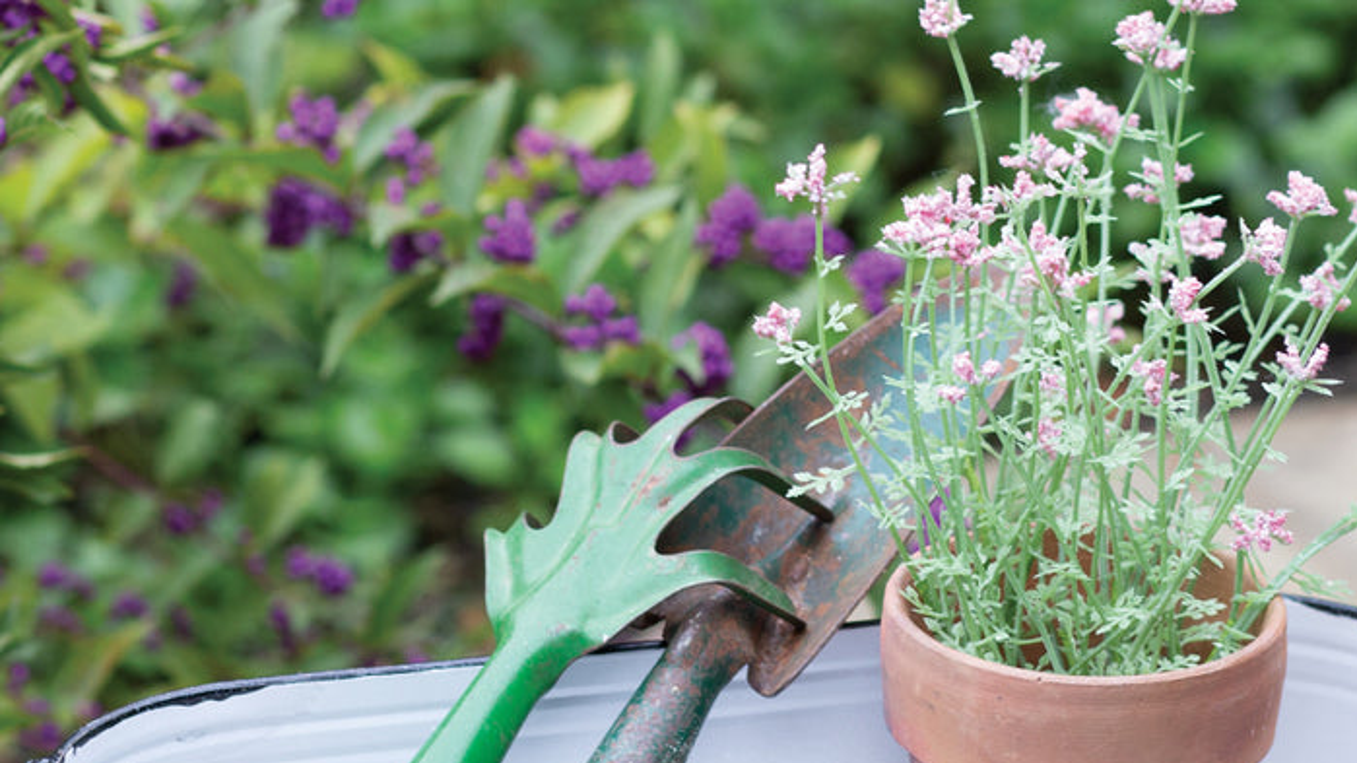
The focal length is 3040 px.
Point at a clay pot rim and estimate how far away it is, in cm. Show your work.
Position in the image: (1078, 680)
Edges: (884, 606), (1272, 649)
Size in the image = √((1272 - 884)² + (649 - 606)²) = 390 px
Actual size ≈ 12.2 cm
Distance from the camera = focal length × actual size / size in the image = 3040 × 12.2 / 390 = 95.1 cm
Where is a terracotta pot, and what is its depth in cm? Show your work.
Position in the image: (1070, 729)
Edges: (892, 729), (1272, 729)
Size in the image = 1272 - 892 = 380 px
Actual size ≈ 11.7 cm
Distance from the camera = focal length × actual size / size in the image = 3040 × 11.7 / 380 = 93.6 cm
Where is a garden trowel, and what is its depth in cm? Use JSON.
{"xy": [728, 620], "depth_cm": 99.4}
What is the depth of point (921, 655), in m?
0.947
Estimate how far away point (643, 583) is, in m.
0.957
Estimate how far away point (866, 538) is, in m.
1.005
